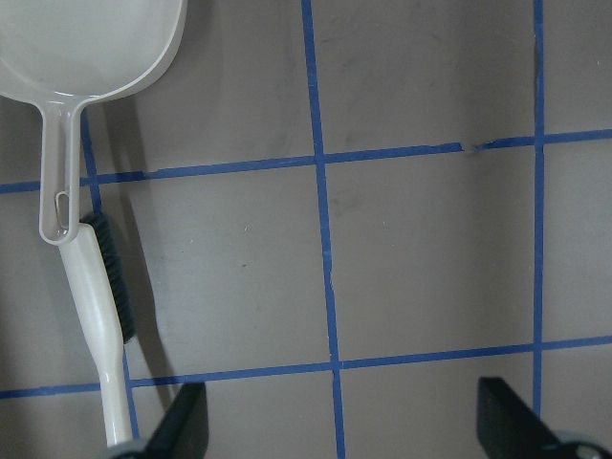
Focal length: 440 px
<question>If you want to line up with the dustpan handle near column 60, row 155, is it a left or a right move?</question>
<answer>Left.</answer>
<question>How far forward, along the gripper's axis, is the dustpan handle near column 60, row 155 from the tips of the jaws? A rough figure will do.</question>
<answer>26 centimeters.</answer>
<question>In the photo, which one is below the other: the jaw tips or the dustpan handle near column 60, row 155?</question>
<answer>The jaw tips.</answer>
